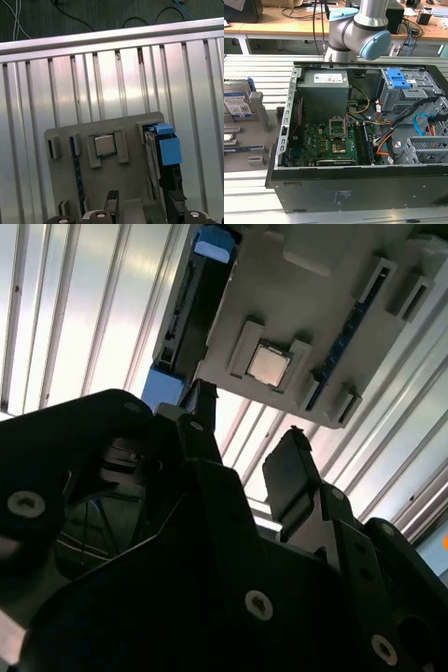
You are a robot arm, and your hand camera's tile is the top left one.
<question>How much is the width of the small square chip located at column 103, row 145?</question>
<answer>0.033 metres</answer>
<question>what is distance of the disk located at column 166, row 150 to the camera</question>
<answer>0.217 metres</answer>
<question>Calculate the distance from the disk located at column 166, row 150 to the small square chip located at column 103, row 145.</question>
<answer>0.163 metres</answer>
